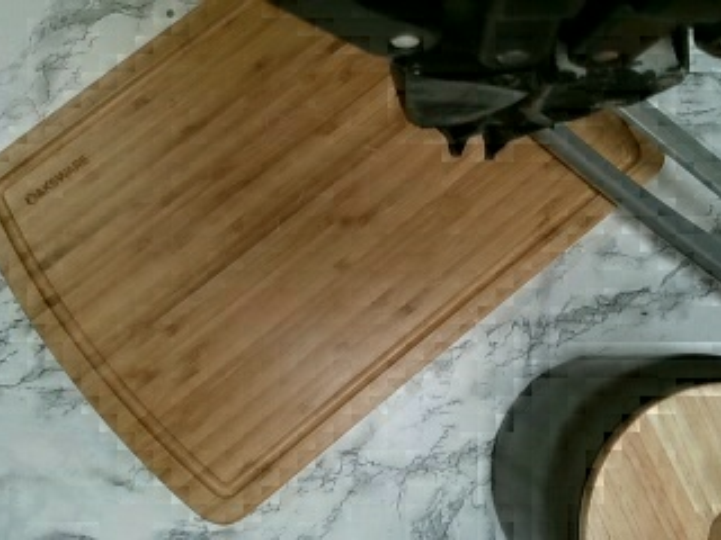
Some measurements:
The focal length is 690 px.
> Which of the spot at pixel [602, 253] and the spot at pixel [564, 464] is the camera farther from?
The spot at pixel [602, 253].
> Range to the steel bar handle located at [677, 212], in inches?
18.3 inches.
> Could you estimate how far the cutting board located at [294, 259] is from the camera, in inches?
18.5 inches.
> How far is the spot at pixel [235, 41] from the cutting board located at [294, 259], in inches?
6.4 inches.
